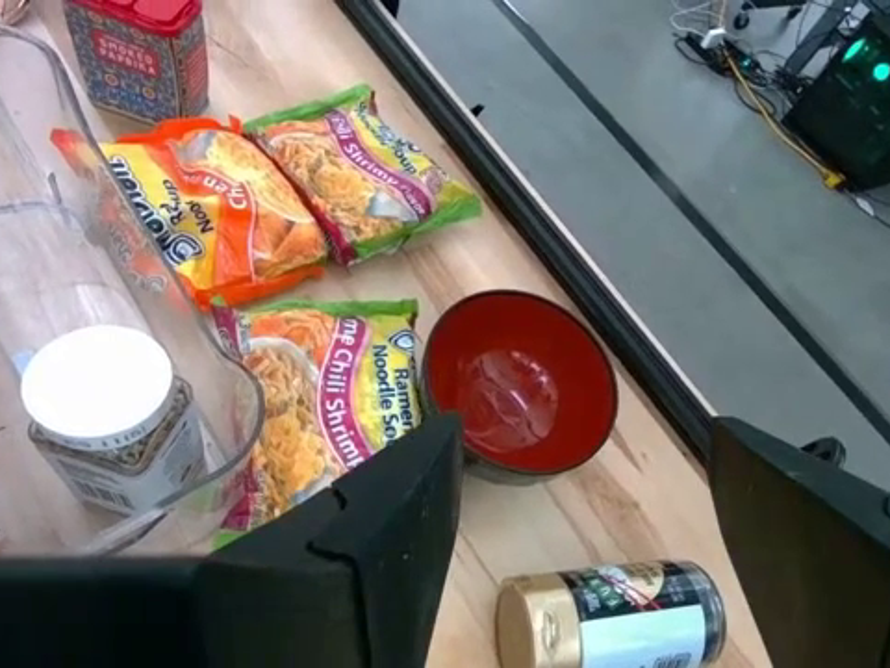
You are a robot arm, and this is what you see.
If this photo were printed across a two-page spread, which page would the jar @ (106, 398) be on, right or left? left
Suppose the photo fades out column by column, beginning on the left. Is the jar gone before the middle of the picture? yes
